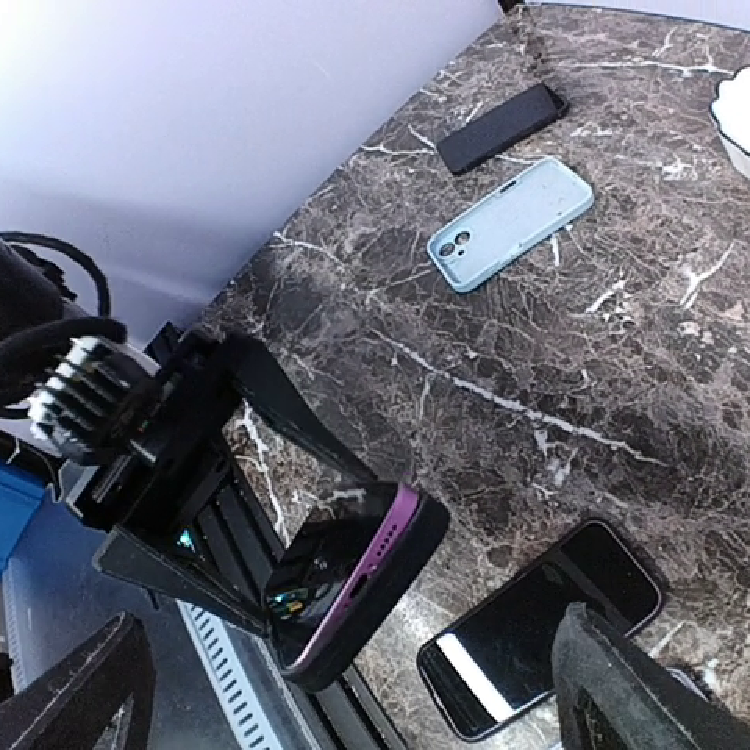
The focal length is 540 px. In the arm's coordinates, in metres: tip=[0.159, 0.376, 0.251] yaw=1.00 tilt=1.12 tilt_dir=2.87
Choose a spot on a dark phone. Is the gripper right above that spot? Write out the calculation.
Dark phone: pixel (486, 667)
Where the gripper would land: (574, 662)
Error right in the image ≈ -0.052 m
Error up in the image ≈ 0.003 m
Image right, in the arm's axes = (cos(yaw), sin(yaw)) = (cos(1.00), sin(1.00)) = (0.540, 0.841)
Image up, in the arm's axes = (-sin(yaw), cos(yaw)) = (-0.841, 0.540)
Move = error right × image right + error up × image up = -0.052 × (0.540, 0.841) + 0.003 × (-0.841, 0.540) = (-0.031, -0.042) m
Goal = tip + move = (0.159, 0.376) + (-0.031, -0.042) = (0.128, 0.334) m
Distance to move = √((-0.031)² + (-0.042)²) = 0.052 m
Lined up (within 0.02 m)? 0.052 ≥ 0.02, so no
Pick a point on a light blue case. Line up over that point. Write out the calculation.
Light blue case: pixel (546, 196)
Where the gripper would land: (574, 662)
Error right in the image ≈ 0.058 m, after correcting for the viewing angle (in raw pixels, the point is left of the landing spot)
Error up in the image ≈ 0.367 m
Image right, in the arm's axes = (cos(yaw), sin(yaw)) = (cos(1.00), sin(1.00)) = (0.540, 0.841)
Image up, in the arm's axes = (-sin(yaw), cos(yaw)) = (-0.841, 0.540)
Move = error right × image right + error up × image up = 0.058 × (0.540, 0.841) + 0.367 × (-0.841, 0.540) = (-0.277, 0.247) m
Goal = tip + move = (0.159, 0.376) + (-0.277, 0.247) = (-0.118, 0.623) m
Distance to move = √((-0.277)² + 0.247²) = 0.371 m
Lined up to begin with (within 0.02 m)? 0.371 ≥ 0.02, so no
